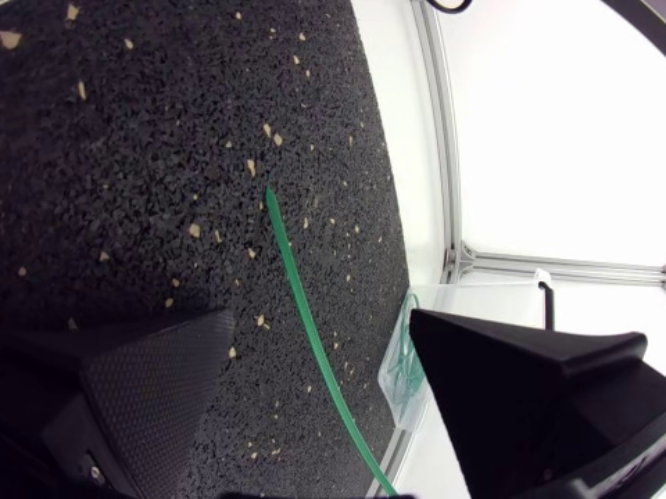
Q: In this image, which is closer: the spot at pixel (x=114, y=243) or the spot at pixel (x=509, y=204)?
A: the spot at pixel (x=114, y=243)
Q: Now find how far the spot at pixel (x=237, y=441) is from the spot at pixel (x=509, y=204).
A: 74.1 cm
Q: Is the camera more than 21 cm away from the spot at pixel (x=237, y=441)?
A: no
Q: Does the camera see the spot at pixel (x=122, y=171) from a shorter distance than the spot at pixel (x=401, y=225)?
A: yes
Q: Of the two, the spot at pixel (x=433, y=340) and the spot at pixel (x=301, y=133), which is closest to the camera?
A: the spot at pixel (x=433, y=340)
